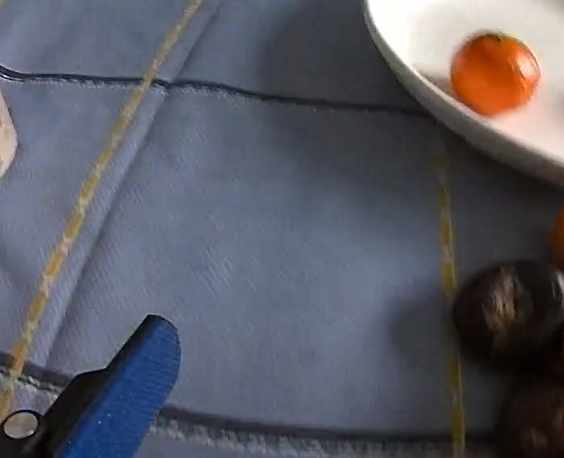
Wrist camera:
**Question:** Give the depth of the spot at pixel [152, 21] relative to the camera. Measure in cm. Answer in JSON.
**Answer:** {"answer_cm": 30.4}

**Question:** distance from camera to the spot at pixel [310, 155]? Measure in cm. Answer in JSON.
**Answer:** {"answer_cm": 23.1}

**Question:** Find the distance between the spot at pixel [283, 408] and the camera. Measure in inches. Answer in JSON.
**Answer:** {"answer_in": 6.3}

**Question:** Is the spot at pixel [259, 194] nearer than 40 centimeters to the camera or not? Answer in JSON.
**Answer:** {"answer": true}

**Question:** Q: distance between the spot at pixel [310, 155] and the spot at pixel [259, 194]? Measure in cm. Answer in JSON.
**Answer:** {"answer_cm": 3.4}

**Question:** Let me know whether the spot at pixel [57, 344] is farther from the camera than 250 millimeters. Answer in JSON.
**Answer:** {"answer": false}

